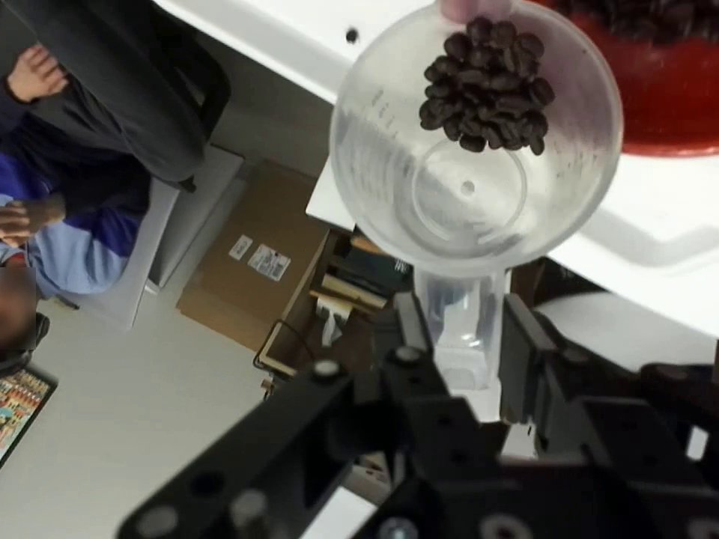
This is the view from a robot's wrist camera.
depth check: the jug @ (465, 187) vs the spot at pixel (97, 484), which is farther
spot at pixel (97, 484)

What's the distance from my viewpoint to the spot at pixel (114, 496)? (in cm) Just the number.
192.1

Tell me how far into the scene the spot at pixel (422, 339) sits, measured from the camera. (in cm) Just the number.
13.9

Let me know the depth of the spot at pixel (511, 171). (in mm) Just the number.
177

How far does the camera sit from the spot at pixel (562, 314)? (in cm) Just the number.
132.6

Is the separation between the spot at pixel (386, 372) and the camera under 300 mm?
Yes

